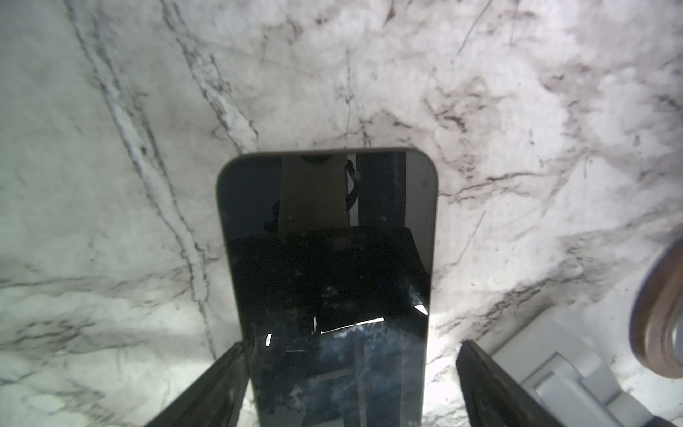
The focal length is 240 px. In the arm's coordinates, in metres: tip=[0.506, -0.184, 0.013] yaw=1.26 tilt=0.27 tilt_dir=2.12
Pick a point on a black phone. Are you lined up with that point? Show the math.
Black phone: at (329, 277)
Spot straight below the gripper: (349, 354)
Error right in the picture ≈ -0.007 m
Error up in the picture ≈ 0.034 m
Picture right, in the arm's axes = (cos(yaw), sin(yaw)) = (cos(1.26), sin(1.26)) = (0.306, 0.952)
Picture up, in the arm's axes = (-sin(yaw), cos(yaw)) = (-0.952, 0.306)
Move = error right × picture right + error up × picture up = -0.007 × (0.306, 0.952) + 0.034 × (-0.952, 0.306) = (-0.035, 0.004) m
Goal = tip + move = (0.506, -0.184) + (-0.035, 0.004) = (0.471, -0.180) m
Length of the move = √((-0.035)² + 0.004²) = 0.035 m
Lined up (within 0.02 m)? 0.035 ≥ 0.02, so no
